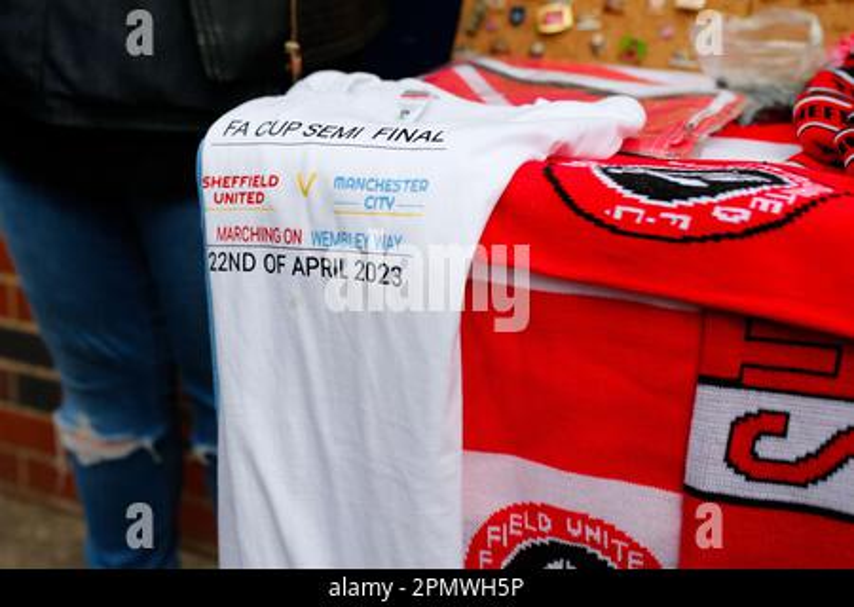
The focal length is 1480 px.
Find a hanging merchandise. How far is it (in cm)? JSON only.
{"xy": [329, 327], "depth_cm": 170.7}
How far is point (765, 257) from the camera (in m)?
1.543
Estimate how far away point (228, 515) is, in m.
1.805
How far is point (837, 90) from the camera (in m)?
1.783
